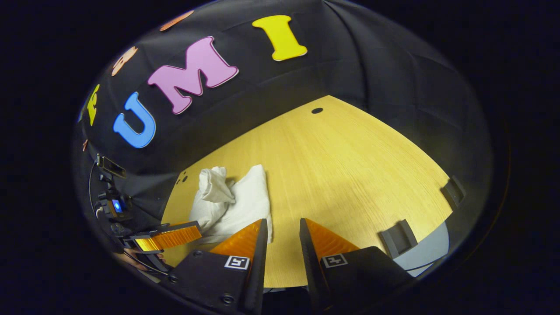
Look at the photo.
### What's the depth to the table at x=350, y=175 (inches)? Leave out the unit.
10.8

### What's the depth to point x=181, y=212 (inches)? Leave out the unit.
20.0

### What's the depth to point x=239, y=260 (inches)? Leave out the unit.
2.6

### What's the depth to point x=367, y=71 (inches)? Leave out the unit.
17.0

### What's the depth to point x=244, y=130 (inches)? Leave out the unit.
28.2

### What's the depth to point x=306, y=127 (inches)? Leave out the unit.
19.8

